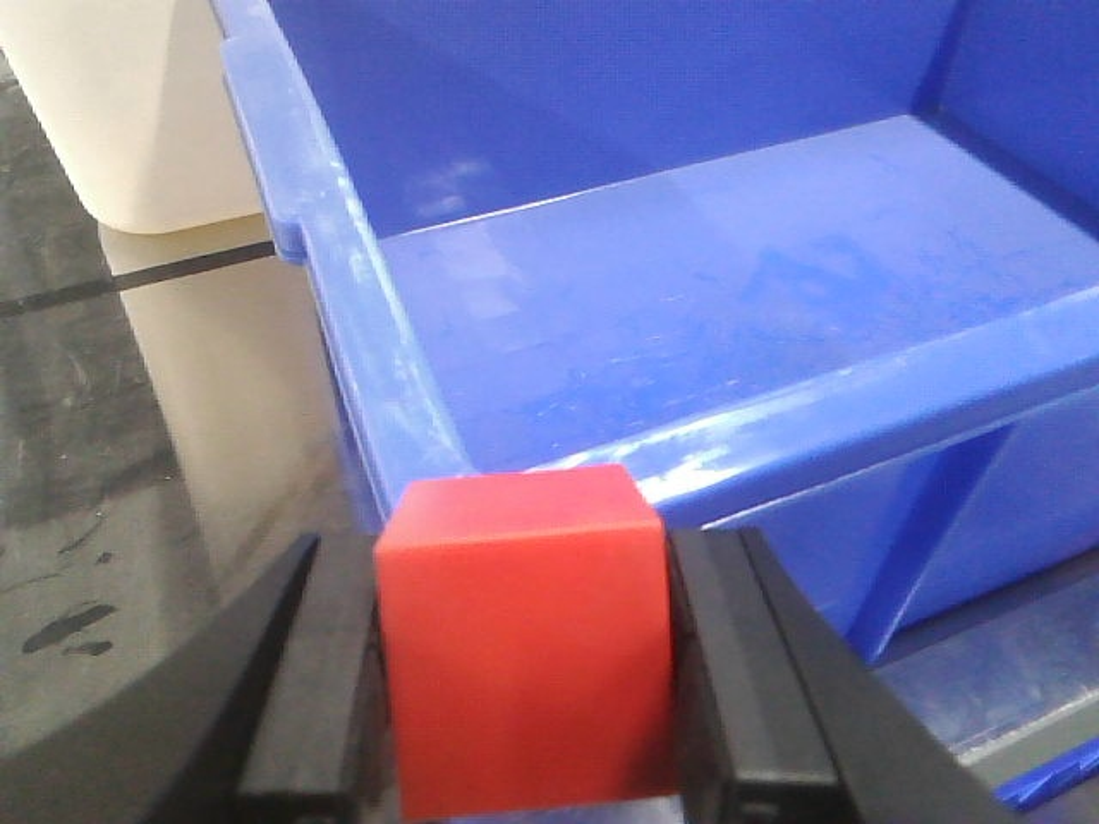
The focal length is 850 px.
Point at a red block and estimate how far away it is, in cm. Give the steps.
Pixel: (524, 582)
Edge pixels: (387, 652), (668, 628)
Size in pixels = sqrt((668 - 387)^2 + (652 - 628)^2) = 282 px
Real size: about 3.1 cm
Depth = focal length * real size / size in pixels = 850 * 3.1 / 282 = 9.3 cm
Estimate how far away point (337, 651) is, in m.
0.082
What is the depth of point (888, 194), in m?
0.519
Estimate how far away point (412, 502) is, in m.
0.105
